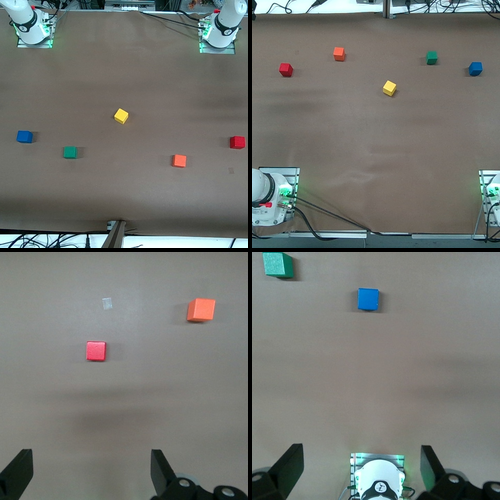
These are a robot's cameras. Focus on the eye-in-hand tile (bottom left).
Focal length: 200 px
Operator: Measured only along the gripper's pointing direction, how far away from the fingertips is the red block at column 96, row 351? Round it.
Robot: Around 37 centimetres forward.
